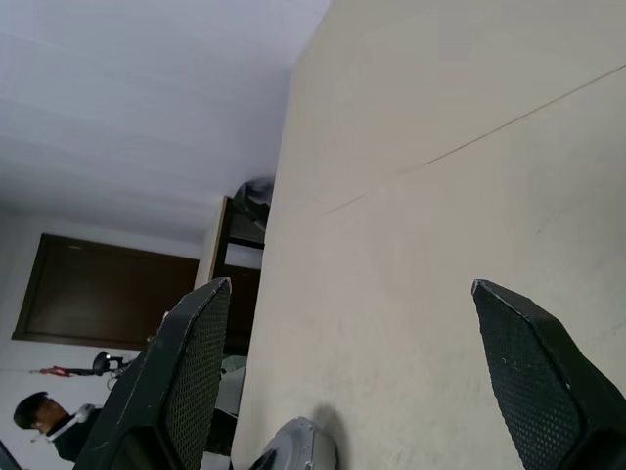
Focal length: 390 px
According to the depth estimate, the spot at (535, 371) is 73 millimetres from the camera.
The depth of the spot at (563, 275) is 150 millimetres.
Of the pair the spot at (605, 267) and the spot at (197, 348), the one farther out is the spot at (605, 267).
